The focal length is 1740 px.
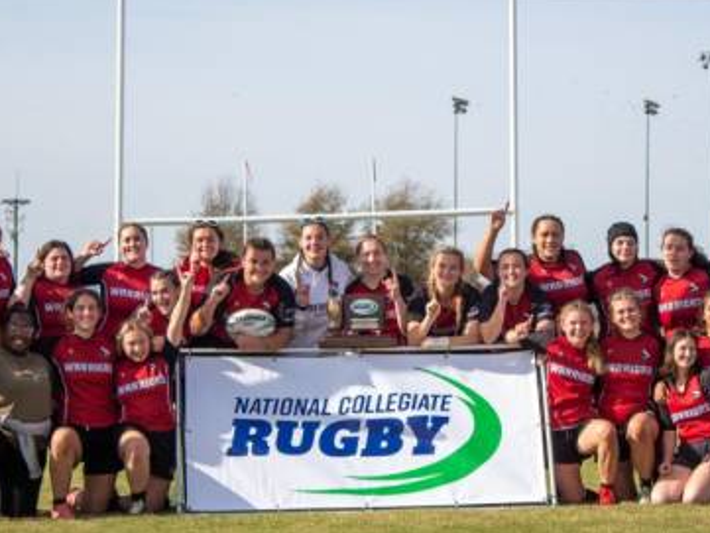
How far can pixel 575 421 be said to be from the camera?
1020 cm

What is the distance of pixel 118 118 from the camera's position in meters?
26.2

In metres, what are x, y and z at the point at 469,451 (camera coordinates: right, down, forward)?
(0.67, 1.09, 10.19)

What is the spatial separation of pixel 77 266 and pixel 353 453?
1988 mm

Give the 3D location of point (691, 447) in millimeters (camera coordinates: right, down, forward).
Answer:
(1927, 1036, 9897)

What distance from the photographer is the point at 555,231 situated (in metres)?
10.4

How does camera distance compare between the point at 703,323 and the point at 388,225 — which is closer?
the point at 703,323

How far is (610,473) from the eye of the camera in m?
9.91

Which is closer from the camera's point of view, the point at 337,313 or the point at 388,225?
the point at 337,313

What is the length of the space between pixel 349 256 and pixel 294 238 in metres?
4.79

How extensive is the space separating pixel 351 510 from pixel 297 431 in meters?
0.59

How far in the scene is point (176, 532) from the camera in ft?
29.5

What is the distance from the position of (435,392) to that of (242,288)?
1.31 meters

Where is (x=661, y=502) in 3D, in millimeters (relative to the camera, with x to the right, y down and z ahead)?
(1738, 1337, 9783)

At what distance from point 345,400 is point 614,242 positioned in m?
1.89

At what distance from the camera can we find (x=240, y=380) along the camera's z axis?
10.3 metres

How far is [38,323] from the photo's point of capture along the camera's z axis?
33.2 ft

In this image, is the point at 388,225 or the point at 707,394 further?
the point at 388,225

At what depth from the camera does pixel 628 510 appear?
9.43 m

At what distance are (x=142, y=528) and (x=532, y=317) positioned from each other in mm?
2723

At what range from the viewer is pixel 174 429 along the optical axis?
397 inches
